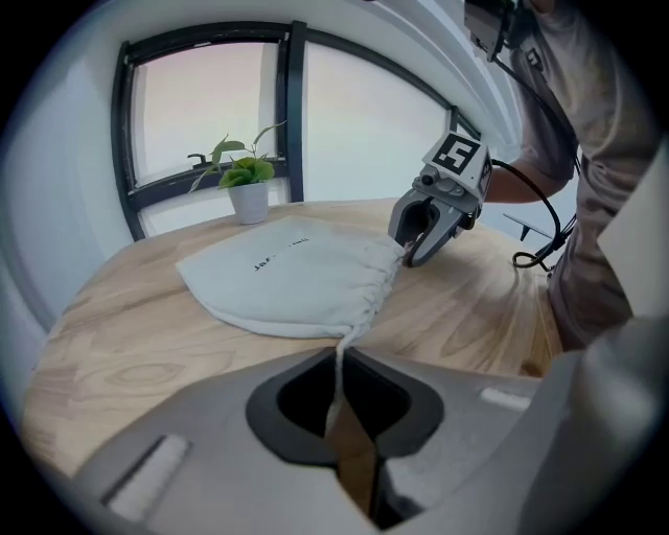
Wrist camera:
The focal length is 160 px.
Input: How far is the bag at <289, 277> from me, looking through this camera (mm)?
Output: Maybe 169 mm.
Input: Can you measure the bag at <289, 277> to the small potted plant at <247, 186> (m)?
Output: Close to 0.281 m.
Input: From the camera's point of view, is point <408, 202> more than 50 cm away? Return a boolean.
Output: False
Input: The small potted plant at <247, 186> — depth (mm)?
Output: The camera is 304 mm from the small potted plant at <247, 186>.
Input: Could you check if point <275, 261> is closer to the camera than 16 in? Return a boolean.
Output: True
